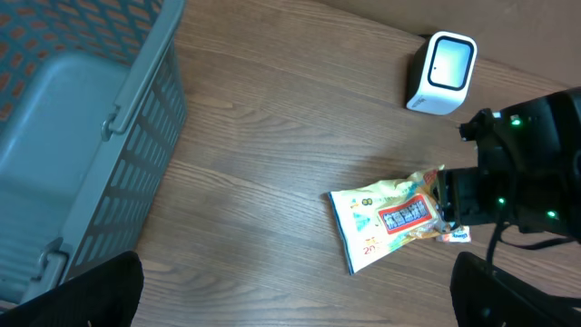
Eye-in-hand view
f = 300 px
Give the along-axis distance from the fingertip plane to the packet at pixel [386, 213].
31.7cm
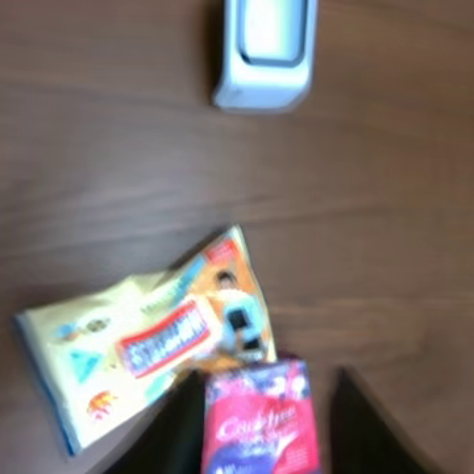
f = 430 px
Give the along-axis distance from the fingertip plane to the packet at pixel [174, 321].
24.5cm
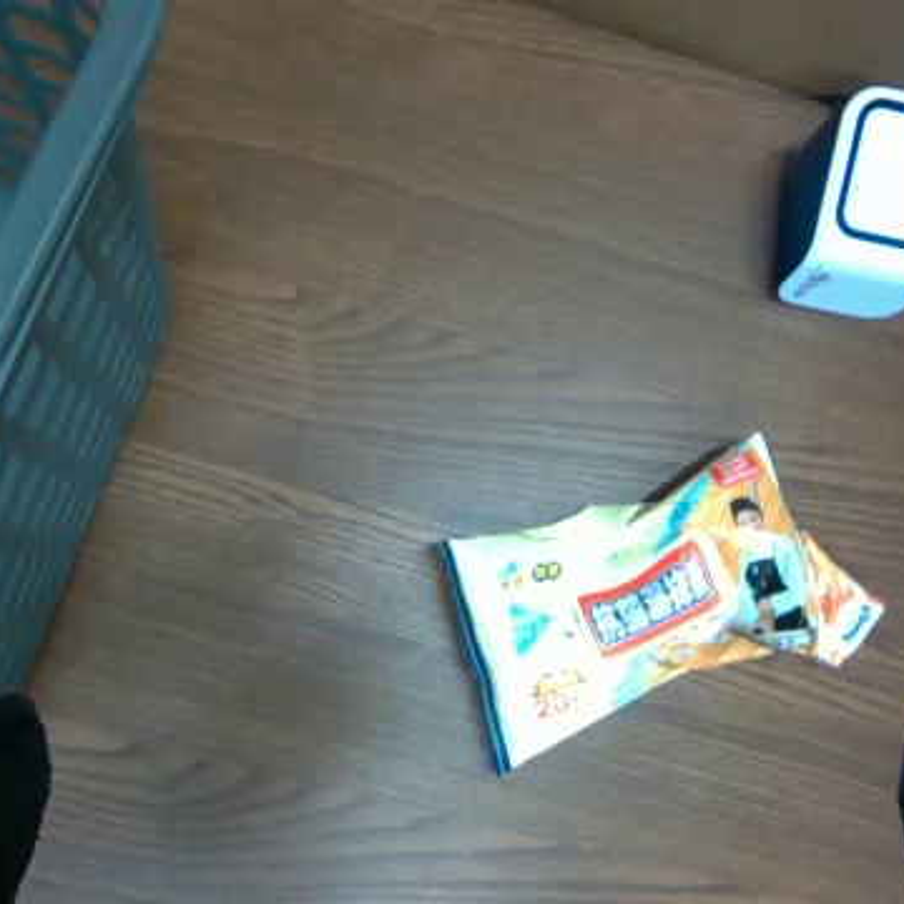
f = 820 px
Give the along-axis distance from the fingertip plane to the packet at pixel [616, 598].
31.6cm
